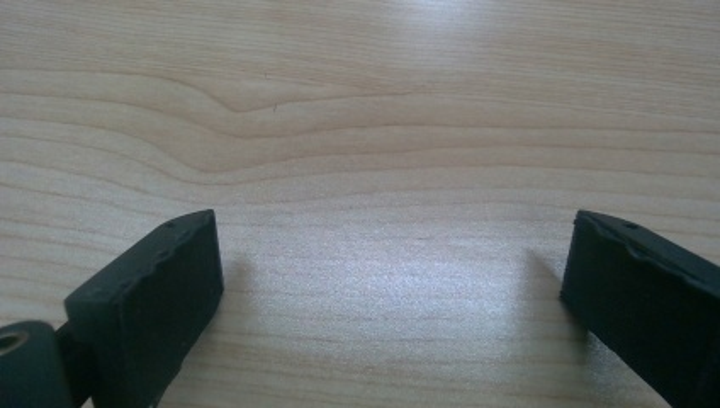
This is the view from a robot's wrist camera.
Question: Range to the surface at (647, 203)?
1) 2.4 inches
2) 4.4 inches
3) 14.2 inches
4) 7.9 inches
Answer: 2

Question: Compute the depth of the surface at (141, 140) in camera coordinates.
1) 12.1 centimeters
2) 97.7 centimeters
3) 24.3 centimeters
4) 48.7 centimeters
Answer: 1

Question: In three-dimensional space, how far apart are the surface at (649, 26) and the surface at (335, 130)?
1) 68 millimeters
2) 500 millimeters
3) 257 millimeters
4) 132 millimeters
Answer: 4

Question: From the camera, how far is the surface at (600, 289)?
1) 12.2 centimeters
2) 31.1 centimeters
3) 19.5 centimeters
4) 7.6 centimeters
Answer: 4

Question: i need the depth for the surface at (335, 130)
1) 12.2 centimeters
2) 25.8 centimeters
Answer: 1

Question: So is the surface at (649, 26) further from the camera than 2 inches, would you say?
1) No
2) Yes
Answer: 2

